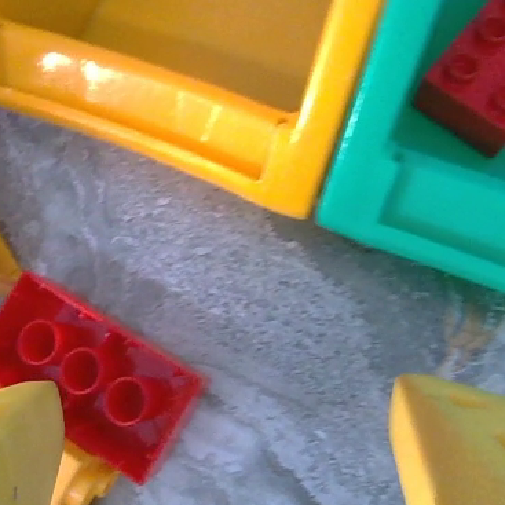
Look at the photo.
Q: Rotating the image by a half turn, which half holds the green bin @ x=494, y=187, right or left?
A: Left.
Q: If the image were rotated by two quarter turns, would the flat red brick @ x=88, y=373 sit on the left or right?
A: Right.
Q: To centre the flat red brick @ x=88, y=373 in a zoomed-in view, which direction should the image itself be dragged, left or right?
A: Right.
